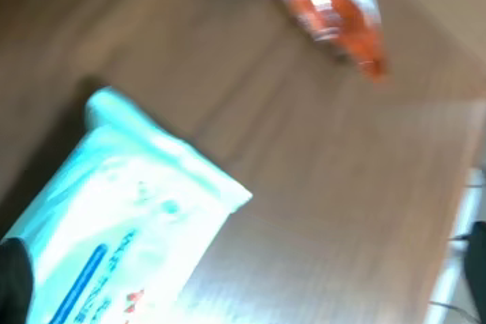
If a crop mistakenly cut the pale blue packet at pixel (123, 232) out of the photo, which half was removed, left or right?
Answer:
Left
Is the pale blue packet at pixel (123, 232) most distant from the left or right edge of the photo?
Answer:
Right
